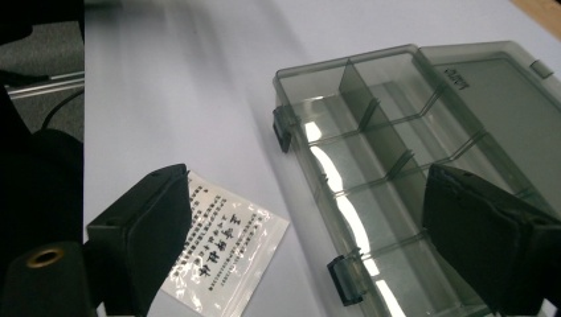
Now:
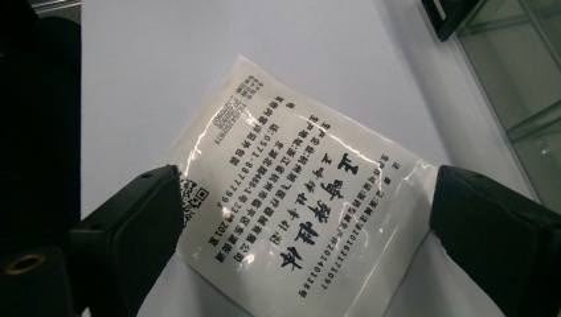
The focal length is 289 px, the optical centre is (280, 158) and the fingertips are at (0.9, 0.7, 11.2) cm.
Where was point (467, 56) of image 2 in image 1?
[299, 159]
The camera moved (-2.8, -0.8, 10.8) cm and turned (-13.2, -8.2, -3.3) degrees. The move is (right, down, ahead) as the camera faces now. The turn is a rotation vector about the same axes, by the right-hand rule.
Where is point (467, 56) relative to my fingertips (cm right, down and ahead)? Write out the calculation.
Match in image 1: (299, 159)
Lens distortion: small
With the camera's turn undone = (299, 159) rotated by (13.2, 8.2, 3.3) degrees = (344, 93)
Disparity in x = 344 - 467 = -123 px
Pixels from centre = 344 - 280 = 64 px
Depth = (focal length * move right - pixels from centre * move ahead) / disparity = (289 * (-2.8) - 64 * 10.8) / (-123) = (-809.2 - 691.2) / (-123) = -1500.4 / (-123) = 12.2 cm
Right of the camera = (x - centre x) * depth / focal length = (467 - 280) * 12.2 / 289 = 7.9 cm
Down from the camera = (y - centre y) * depth / focal length = (56 - 158) * 12.2 / 289 = -4.3 cm
Offset = (right, down, depth) - fingertips = (7.9, -4.3, 12.2) - (0.9, 0.7, 11.2) = (7.0, -5.0, 1.0) cm
Between the fingers? no
